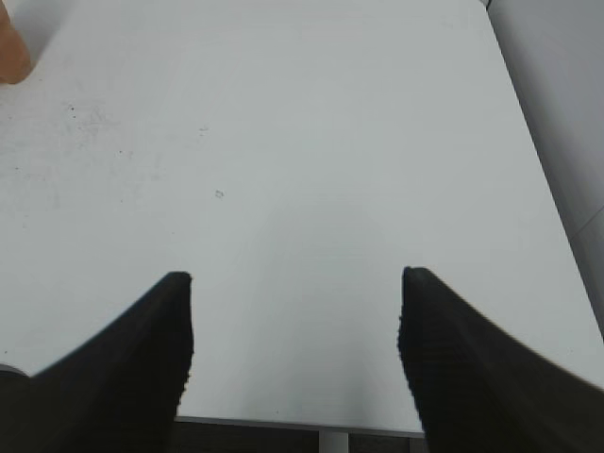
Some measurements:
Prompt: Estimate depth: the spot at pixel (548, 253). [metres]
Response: 0.420 metres.

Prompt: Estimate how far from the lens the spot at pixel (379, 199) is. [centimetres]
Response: 43.9 centimetres.

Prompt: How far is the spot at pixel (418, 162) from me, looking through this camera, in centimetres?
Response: 47.3 centimetres.

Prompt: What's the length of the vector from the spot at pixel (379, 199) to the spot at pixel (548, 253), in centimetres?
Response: 15.7 centimetres.

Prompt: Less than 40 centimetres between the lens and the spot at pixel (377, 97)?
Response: No.

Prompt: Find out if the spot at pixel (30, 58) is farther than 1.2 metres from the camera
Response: No.

